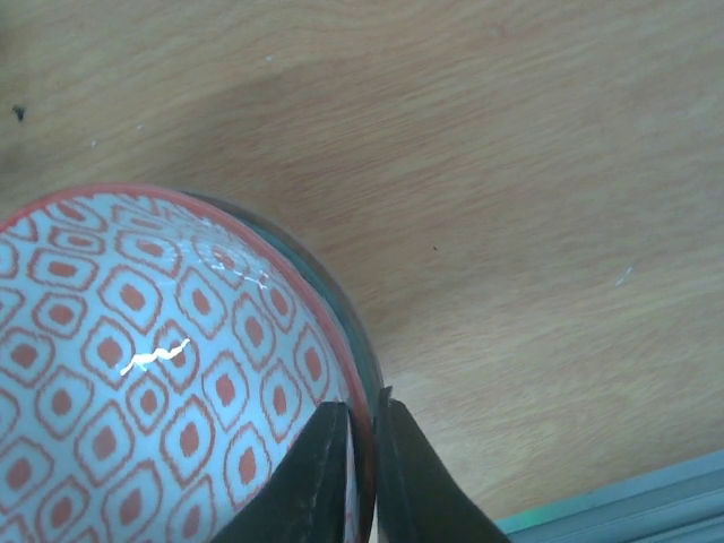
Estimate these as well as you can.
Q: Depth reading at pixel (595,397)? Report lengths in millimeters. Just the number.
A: 175
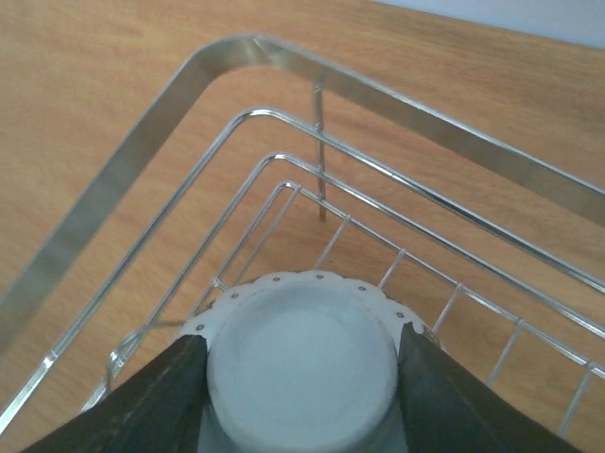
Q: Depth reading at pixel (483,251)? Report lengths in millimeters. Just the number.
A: 194
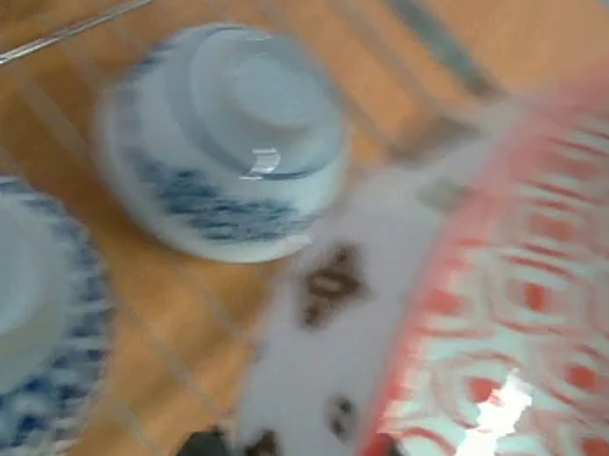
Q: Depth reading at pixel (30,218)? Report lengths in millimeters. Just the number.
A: 218
